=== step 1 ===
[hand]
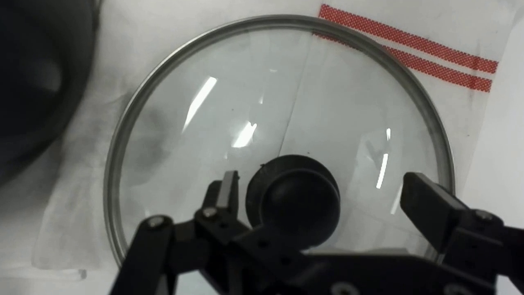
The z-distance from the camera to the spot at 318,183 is 6.6 inches.
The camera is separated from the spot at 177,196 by 8.6 inches.
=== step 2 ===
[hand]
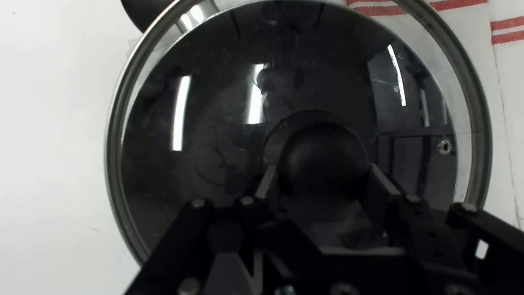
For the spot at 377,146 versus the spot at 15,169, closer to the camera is the spot at 377,146.
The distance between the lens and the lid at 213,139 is 8.3 inches.
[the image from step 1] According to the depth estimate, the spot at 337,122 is 8.8 inches from the camera.
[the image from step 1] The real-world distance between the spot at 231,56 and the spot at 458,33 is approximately 6.8 inches.
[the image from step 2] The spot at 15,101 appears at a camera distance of 12.3 inches.
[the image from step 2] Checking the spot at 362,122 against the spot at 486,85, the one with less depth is the spot at 362,122.
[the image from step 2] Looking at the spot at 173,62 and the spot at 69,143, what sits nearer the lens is the spot at 173,62.
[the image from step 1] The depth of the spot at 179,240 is 4.0 inches.
